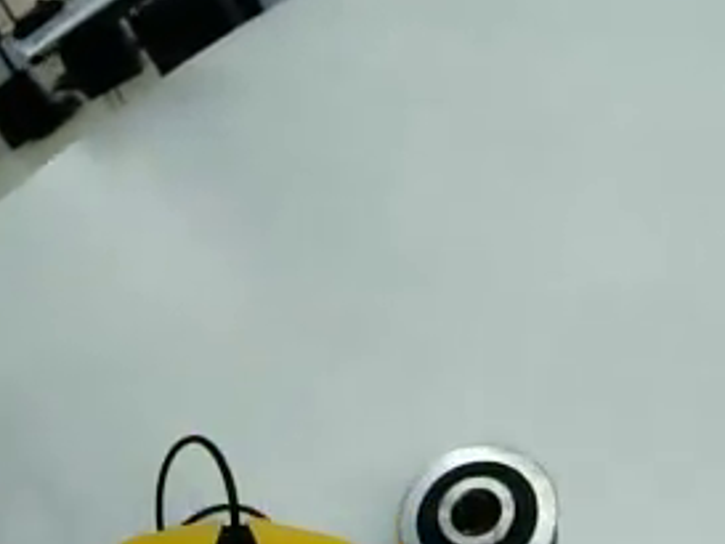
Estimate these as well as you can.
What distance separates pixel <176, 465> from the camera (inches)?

Around 7 inches

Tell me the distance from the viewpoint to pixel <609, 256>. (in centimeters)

Around 20 centimeters

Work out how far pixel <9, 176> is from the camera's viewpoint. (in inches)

Around 108 inches

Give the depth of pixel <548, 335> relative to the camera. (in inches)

Around 7 inches

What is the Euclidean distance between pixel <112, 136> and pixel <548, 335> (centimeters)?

Around 43 centimeters

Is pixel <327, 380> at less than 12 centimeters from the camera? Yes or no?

No

